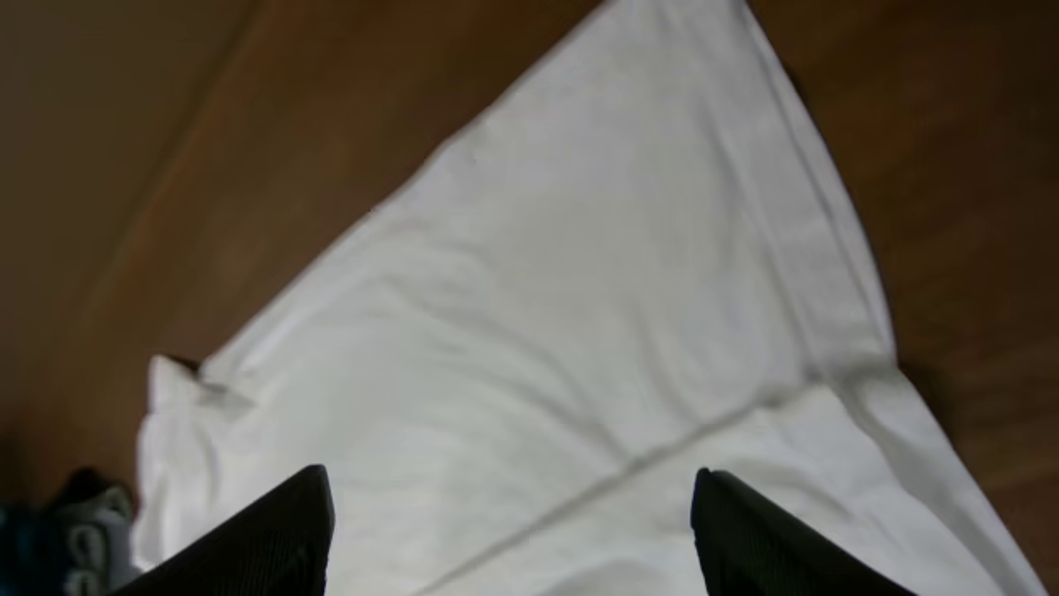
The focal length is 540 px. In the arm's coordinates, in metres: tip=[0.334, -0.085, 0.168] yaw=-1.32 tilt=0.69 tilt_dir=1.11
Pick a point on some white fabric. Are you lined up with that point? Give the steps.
White fabric: pixel (589, 322)
Where the gripper would land if lowered straight down: (732, 374)
Gap right in the image ≈ -0.072 m
Gap up in the image ≈ 0.022 m
Image right, in the arm's axes = (cos(yaw), sin(yaw)) = (cos(-1.32), sin(-1.32)) = (0.248, -0.969)
Image up, in the arm's axes = (-sin(yaw), cos(yaw)) = (0.969, 0.248)
Move = gap right * image right + gap up * image up = -0.072 * (0.248, -0.969) + 0.022 * (0.969, 0.248) = (0.003, 0.075) m
Goal = tip + move = (0.334, -0.085) + (0.003, 0.075) = (0.337, -0.010) m
Length of the move = sqrt(0.003^2 + 0.075^2) = 0.075 m
Lined up (within 0.02 m)? 0.075 >= 0.02, so no
